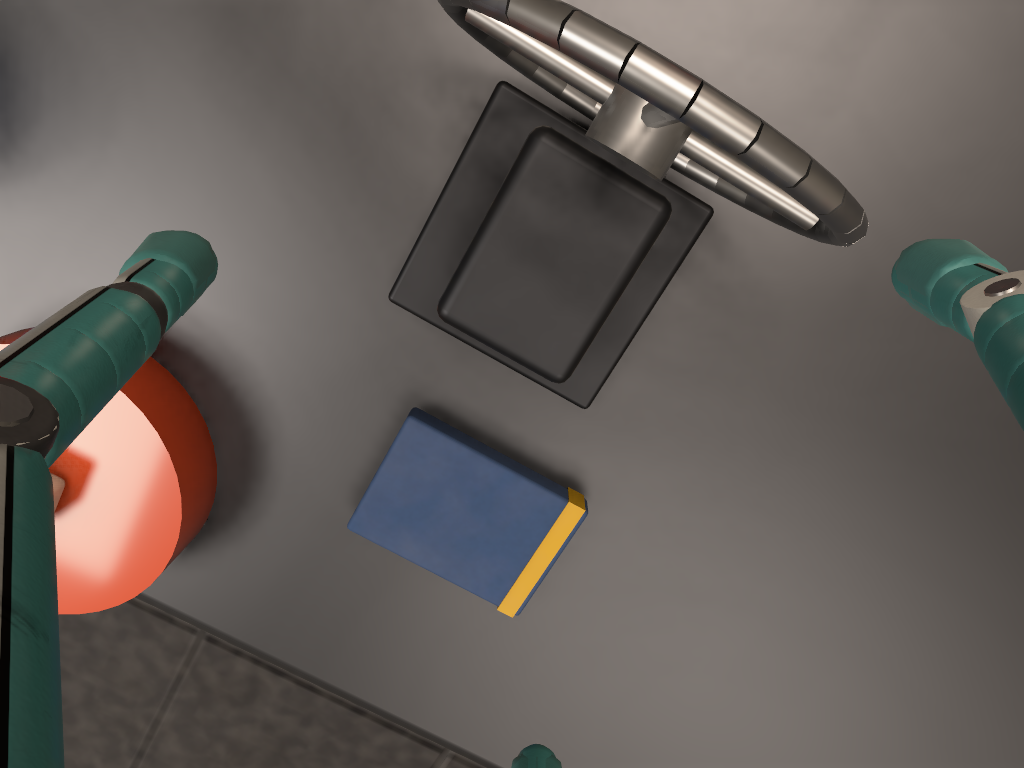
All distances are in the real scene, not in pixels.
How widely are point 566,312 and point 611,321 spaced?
0.07 meters

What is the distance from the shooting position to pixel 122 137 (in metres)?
0.41

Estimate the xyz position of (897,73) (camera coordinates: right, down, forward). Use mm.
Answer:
(207, -167, 379)

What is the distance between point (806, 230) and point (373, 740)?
63.65 inches

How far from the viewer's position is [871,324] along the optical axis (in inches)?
16.55

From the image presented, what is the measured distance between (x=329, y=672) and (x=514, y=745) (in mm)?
149

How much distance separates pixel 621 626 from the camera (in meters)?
0.49

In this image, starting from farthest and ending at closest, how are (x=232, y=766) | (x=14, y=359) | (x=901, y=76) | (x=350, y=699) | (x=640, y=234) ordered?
(x=232, y=766) → (x=350, y=699) → (x=901, y=76) → (x=640, y=234) → (x=14, y=359)

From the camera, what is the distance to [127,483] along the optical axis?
42.3 centimetres

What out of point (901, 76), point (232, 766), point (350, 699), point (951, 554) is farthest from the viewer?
point (232, 766)

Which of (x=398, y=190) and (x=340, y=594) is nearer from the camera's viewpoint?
(x=398, y=190)

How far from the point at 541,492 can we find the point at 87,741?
1.73 m

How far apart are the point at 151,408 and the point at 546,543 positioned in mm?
254

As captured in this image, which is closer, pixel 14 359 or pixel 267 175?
pixel 14 359

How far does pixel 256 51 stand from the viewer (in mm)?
391

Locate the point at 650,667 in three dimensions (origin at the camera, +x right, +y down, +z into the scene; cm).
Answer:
(9.9, 20.2, 50.3)

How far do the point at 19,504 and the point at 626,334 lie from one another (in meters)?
0.37

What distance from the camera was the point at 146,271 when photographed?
0.14 m

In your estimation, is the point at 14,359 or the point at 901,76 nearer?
the point at 14,359

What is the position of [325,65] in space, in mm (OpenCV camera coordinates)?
(-103, -177, 391)

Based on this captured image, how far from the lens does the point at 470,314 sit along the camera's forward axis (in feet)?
1.18

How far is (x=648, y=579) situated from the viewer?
1.577 ft

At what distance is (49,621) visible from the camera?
64 millimetres
